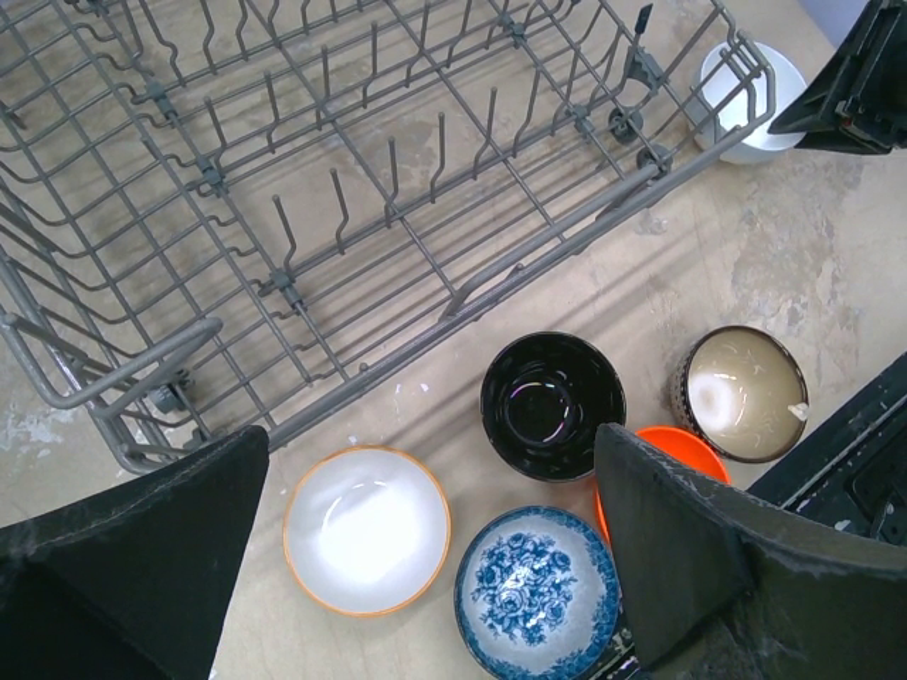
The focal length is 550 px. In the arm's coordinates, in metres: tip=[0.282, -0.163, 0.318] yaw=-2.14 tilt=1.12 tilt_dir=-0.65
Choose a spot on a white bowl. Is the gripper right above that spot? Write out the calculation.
White bowl: pixel (366, 523)
Spot straight below the gripper: (384, 480)
Offset right in the picture ≈ -0.011 m
Offset up in the picture ≈ -0.031 m
Picture right, in the arm's axes = (cos(yaw), sin(yaw)) = (cos(-2.14), sin(-2.14)) = (-0.539, -0.842)
Picture up, in the arm's axes = (-sin(yaw), cos(yaw)) = (0.842, -0.539)
Move = offset right * picture right + offset up * picture up = -0.011 * (-0.539, -0.842) + (-0.031) * (0.842, -0.539) = (-0.020, 0.026) m
Target = tip + move = (0.282, -0.163) + (-0.020, 0.026) = (0.262, -0.137) m
Distance to move = sqrt((-0.020)^2 + 0.026^2) = 0.033 m
Lined up (within 0.02 m)? 0.033 >= 0.02, so no
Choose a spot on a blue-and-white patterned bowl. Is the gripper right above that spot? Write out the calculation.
Blue-and-white patterned bowl: pixel (536, 595)
Spot straight below the gripper: (384, 480)
Offset right in the picture ≈ 0.121 m
Offset up in the picture ≈ -0.085 m
Picture right, in the arm's axes = (cos(yaw), sin(yaw)) = (cos(-2.14), sin(-2.14)) = (-0.539, -0.842)
Picture up, in the arm's axes = (-sin(yaw), cos(yaw)) = (0.842, -0.539)
Move = offset right * picture right + offset up * picture up = 0.121 * (-0.539, -0.842) + (-0.085) * (0.842, -0.539) = (-0.137, -0.056) m
Target = tip + move = (0.282, -0.163) + (-0.137, -0.056) = (0.145, -0.219) m
Distance to move = sqrt((-0.137)^2 + (-0.056)^2) = 0.148 m
Lined up (within 0.02 m)? 0.148 >= 0.02, so no
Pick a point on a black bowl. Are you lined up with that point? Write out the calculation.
Black bowl: pixel (553, 388)
Spot straight below the gripper: (384, 480)
Offset right in the picture ≈ 0.136 m
Offset up in the picture ≈ 0.074 m
Picture right, in the arm's axes = (cos(yaw), sin(yaw)) = (cos(-2.14), sin(-2.14)) = (-0.539, -0.842)
Picture up, in the arm's axes = (-sin(yaw), cos(yaw)) = (0.842, -0.539)
Move = offset right * picture right + offset up * picture up = 0.136 * (-0.539, -0.842) + 0.074 * (0.842, -0.539) = (-0.011, -0.154) m
Target = tip + move = (0.282, -0.163) + (-0.011, -0.154) = (0.271, -0.317) m
Distance to move = sqrt((-0.011)^2 + (-0.154)^2) = 0.154 m
Lined up (within 0.02 m)? 0.154 >= 0.02, so no
